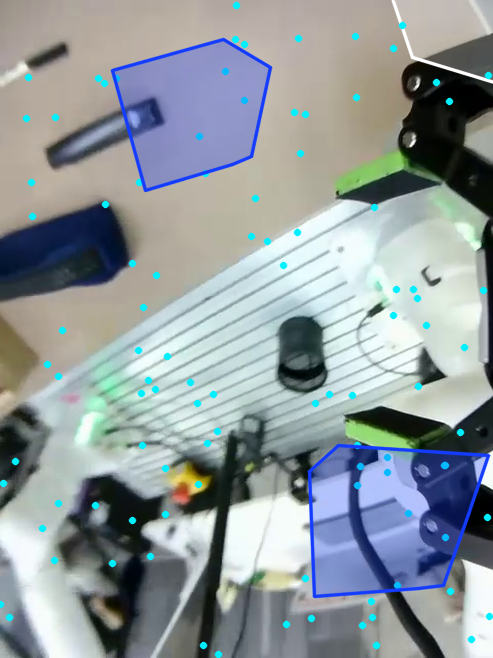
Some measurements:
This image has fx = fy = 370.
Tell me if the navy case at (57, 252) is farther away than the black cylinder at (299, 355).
No.

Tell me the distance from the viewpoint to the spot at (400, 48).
~266 millimetres.

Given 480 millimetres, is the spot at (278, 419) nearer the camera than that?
No.

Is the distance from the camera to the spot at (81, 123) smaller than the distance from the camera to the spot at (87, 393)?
Yes.

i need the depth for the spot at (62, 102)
~314 millimetres.

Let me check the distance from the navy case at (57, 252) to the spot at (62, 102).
~168 millimetres.

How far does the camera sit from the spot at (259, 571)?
~1069 millimetres.

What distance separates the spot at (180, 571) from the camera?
~2966 millimetres.

